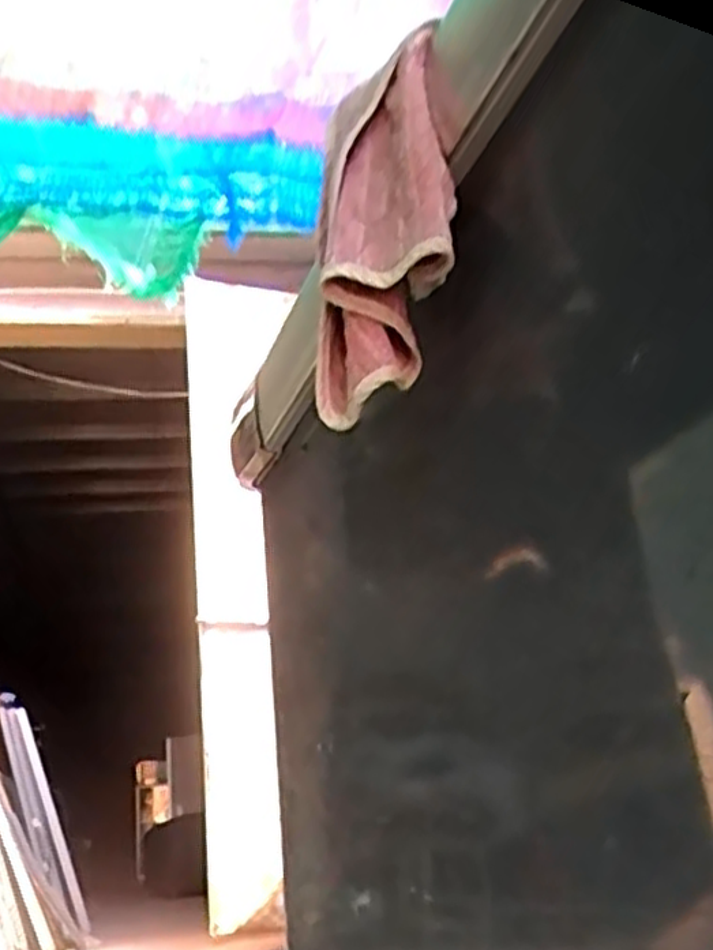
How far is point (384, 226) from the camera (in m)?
0.433
